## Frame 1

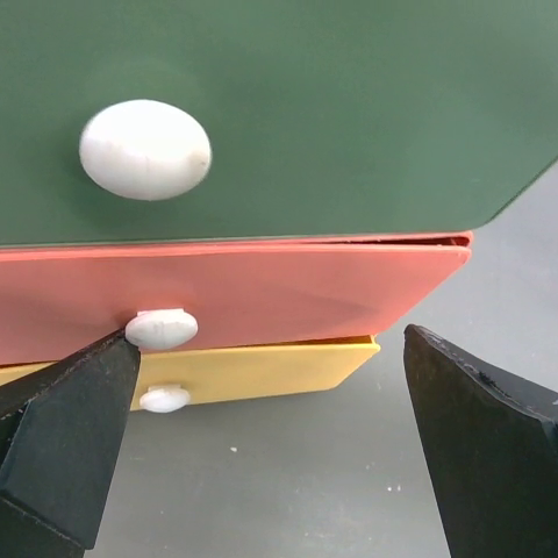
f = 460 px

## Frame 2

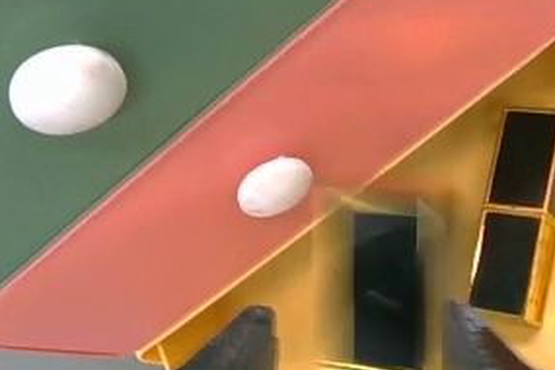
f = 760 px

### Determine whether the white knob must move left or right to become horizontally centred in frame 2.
right

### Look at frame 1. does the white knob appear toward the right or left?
left

